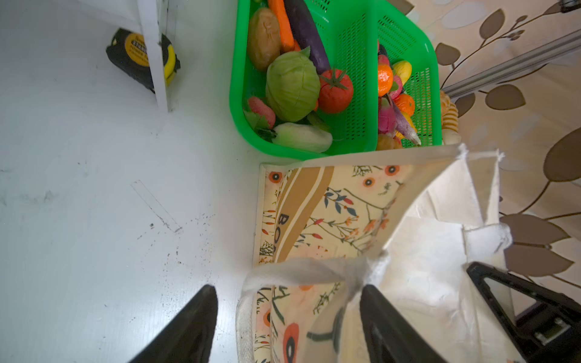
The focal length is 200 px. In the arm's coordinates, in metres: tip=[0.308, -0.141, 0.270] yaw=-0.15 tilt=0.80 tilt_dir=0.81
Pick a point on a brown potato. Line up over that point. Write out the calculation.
Brown potato: at (263, 38)
Spot straight below the gripper: (202, 242)
Error right in the picture ≈ 0.062 m
Error up in the picture ≈ 0.305 m
Picture right, in the arm's axes = (cos(yaw), sin(yaw)) = (cos(-0.15), sin(-0.15)) = (0.989, -0.149)
Picture up, in the arm's axes = (-sin(yaw), cos(yaw)) = (0.149, 0.989)
Move = error right × picture right + error up × picture up = 0.062 × (0.989, -0.149) + 0.305 × (0.149, 0.989) = (0.107, 0.292) m
New position = tip + move = (0.308, -0.141) + (0.107, 0.292) = (0.415, 0.151) m
Distance to move = √(0.107² + 0.292²) = 0.311 m
Lined up to begin with (within 0.02 m)? 0.311 ≥ 0.02, so no
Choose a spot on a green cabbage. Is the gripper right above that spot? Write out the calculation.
Green cabbage: at (292, 85)
Spot straight below the gripper: (202, 242)
Error right in the picture ≈ 0.096 m
Error up in the picture ≈ 0.219 m
Picture right, in the arm's axes = (cos(yaw), sin(yaw)) = (cos(-0.15), sin(-0.15)) = (0.989, -0.149)
Picture up, in the arm's axes = (-sin(yaw), cos(yaw)) = (0.149, 0.989)
Move = error right × picture right + error up × picture up = 0.096 × (0.989, -0.149) + 0.219 × (0.149, 0.989) = (0.128, 0.202) m
New position = tip + move = (0.308, -0.141) + (0.128, 0.202) = (0.436, 0.061) m
Distance to move = √(0.128² + 0.202²) = 0.239 m
Lined up (within 0.02 m)? 0.239 ≥ 0.02, so no
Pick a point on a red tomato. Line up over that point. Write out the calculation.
Red tomato: at (334, 91)
Spot straight below the gripper: (202, 242)
Error right in the picture ≈ 0.197 m
Error up in the picture ≈ 0.249 m
Picture right, in the arm's axes = (cos(yaw), sin(yaw)) = (cos(-0.15), sin(-0.15)) = (0.989, -0.149)
Picture up, in the arm's axes = (-sin(yaw), cos(yaw)) = (0.149, 0.989)
Move = error right × picture right + error up × picture up = 0.197 × (0.989, -0.149) + 0.249 × (0.149, 0.989) = (0.232, 0.217) m
New position = tip + move = (0.308, -0.141) + (0.232, 0.217) = (0.540, 0.076) m
Distance to move = √(0.232² + 0.217²) = 0.318 m
Lined up to begin with (within 0.02 m)? 0.318 ≥ 0.02, so no
